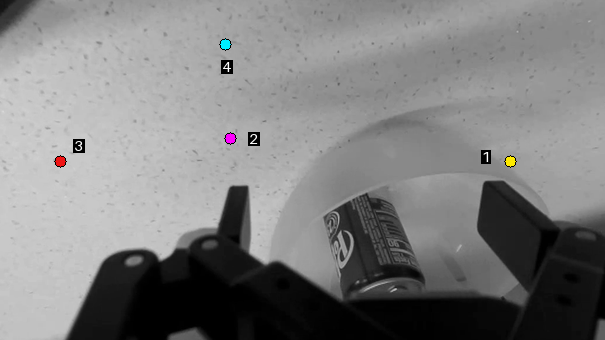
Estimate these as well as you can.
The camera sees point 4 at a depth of 26.3 centimetres.
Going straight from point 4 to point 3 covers 15.0 centimetres.
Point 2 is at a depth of 31.2 centimetres.
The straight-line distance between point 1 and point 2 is 24.4 centimetres.
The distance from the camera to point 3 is 30.0 centimetres.
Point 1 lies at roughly 38.1 centimetres from the camera.
